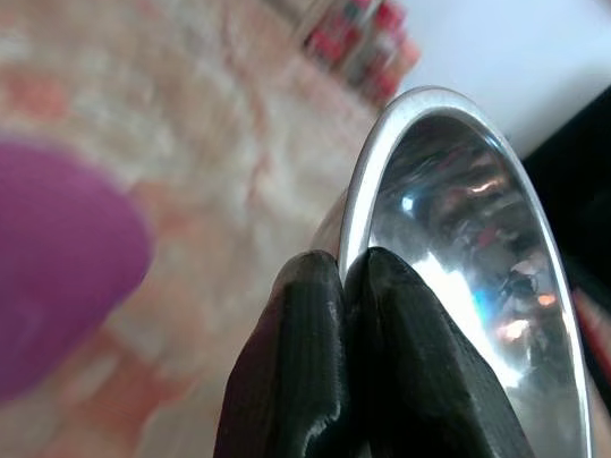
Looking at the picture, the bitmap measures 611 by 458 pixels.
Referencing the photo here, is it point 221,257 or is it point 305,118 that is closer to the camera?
point 221,257

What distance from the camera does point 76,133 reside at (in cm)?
30.6

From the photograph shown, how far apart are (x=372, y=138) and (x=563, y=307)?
142 mm

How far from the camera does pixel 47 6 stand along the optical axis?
1.289ft

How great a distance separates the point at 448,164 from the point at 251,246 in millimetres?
203

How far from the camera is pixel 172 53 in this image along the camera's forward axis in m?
0.49

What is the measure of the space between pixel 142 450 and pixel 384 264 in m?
0.16

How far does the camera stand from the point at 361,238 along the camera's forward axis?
3.70 inches

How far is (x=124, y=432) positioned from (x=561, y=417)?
182 mm

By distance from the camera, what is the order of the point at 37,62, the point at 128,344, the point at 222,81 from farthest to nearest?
the point at 222,81 → the point at 37,62 → the point at 128,344

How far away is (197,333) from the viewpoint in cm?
25.6

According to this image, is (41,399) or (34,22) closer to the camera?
(41,399)

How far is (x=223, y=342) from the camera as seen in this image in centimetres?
26.4

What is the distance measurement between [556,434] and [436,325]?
0.499ft

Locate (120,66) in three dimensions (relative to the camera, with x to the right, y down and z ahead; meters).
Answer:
(-0.162, -0.142, 0.403)

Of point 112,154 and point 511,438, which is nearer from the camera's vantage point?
point 511,438

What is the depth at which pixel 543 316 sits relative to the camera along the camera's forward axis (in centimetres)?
19.8

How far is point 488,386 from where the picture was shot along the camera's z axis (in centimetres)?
6.3

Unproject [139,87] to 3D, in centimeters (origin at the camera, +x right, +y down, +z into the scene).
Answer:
(-14.4, -12.2, 40.1)

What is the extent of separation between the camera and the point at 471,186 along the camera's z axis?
0.604ft

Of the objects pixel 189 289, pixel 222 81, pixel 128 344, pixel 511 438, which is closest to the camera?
pixel 511 438

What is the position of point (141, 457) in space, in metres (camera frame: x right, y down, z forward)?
(-0.070, 0.097, 0.192)

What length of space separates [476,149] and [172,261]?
0.19 m
